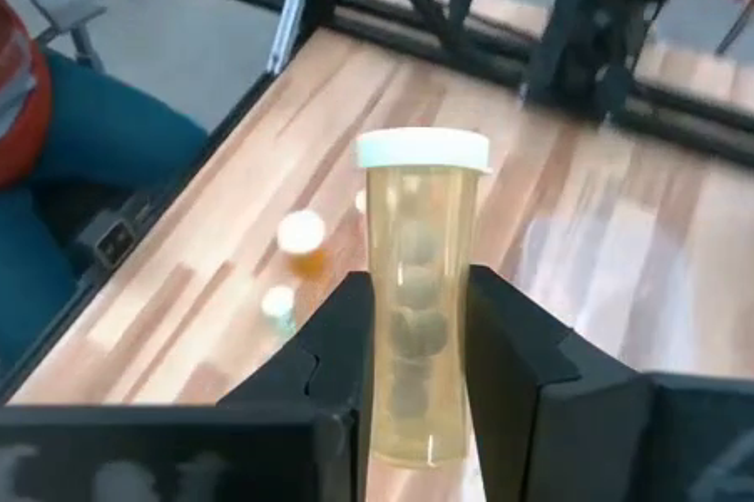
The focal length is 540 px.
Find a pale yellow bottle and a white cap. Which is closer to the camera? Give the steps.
Pale yellow bottle: at (423, 161), depth ≈ 9.7 cm
White cap: at (300, 231), depth ≈ 53.0 cm
Compare the depths: 9.7 < 53.0
Answer: pale yellow bottle
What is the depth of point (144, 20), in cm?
212.2
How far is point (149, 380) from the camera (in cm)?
51.8
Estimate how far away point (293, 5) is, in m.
0.726
